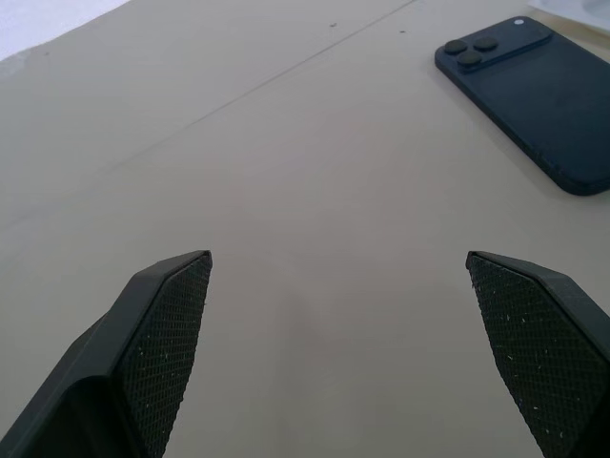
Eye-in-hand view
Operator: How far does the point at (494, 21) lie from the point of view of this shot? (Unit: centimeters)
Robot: About 28 cm from the camera.
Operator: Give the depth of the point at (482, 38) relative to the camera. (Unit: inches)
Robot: I'd say 10 in.
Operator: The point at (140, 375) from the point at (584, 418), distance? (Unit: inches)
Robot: Approximately 3 in.
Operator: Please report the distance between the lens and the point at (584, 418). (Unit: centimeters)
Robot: The camera is 6 cm from the point at (584, 418).
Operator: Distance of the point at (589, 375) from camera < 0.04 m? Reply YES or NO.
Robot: NO
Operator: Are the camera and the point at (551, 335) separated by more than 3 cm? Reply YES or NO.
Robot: YES
